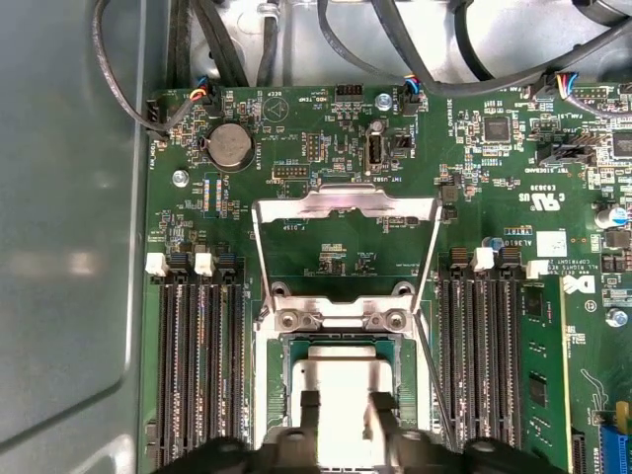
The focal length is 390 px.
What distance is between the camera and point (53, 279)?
12.5cm

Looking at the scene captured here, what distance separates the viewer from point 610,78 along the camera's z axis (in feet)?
0.635

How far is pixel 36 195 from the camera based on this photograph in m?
0.117

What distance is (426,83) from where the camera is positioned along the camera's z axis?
16.1 centimetres

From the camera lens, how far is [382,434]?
11.6cm

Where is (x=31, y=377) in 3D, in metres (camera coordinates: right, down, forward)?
(-0.085, 0.040, 0.115)

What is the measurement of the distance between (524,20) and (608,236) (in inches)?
4.60

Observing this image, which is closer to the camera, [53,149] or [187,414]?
[53,149]

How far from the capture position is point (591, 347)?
16.9cm

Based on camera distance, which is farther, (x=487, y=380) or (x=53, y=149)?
(x=487, y=380)

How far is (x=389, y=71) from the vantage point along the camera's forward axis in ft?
0.650

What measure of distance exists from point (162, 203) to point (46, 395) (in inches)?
3.56

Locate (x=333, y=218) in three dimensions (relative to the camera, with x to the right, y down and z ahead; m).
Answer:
(0.008, -0.011, 0.178)

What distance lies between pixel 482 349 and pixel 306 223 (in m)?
0.094

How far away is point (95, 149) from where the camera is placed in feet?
0.483

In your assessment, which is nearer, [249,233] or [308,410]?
[308,410]
